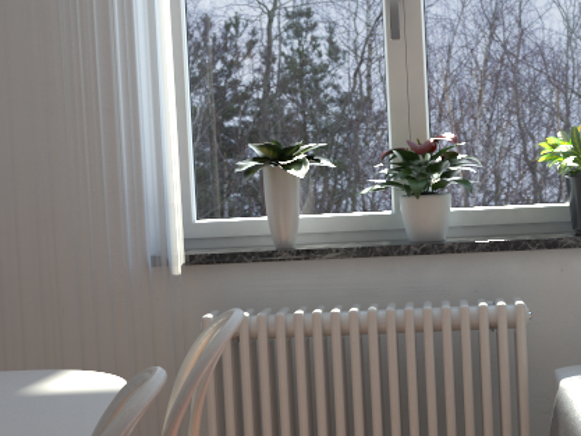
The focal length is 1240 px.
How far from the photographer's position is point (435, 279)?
3.48m

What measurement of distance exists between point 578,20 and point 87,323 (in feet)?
5.54

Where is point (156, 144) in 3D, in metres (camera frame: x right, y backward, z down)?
(-0.37, -3.48, -0.21)

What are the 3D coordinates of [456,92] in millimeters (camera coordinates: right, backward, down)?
(500, -3699, -378)

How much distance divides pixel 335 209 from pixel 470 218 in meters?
0.41

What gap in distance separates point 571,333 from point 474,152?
2.08 feet

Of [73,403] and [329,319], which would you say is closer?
[73,403]

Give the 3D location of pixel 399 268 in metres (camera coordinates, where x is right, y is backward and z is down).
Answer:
(0.31, -3.49, 0.14)

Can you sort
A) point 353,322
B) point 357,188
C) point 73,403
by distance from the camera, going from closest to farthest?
point 73,403, point 353,322, point 357,188

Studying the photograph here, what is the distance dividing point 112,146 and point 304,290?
671 millimetres

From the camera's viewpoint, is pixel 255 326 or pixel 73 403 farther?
pixel 255 326

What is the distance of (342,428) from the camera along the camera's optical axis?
3.30 meters

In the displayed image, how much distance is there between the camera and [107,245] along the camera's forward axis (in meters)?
3.52

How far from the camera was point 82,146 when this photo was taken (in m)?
3.51

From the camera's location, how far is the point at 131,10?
349 cm

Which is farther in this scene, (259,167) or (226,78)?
(226,78)

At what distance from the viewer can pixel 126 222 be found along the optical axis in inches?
138

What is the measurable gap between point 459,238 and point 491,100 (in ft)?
1.45

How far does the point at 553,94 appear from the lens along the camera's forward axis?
3665 mm

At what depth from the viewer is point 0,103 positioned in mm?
3529

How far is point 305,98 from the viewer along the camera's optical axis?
375 cm

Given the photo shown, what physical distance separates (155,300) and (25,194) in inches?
18.5

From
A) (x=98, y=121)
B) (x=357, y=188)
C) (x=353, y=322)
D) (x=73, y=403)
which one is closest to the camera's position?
(x=73, y=403)
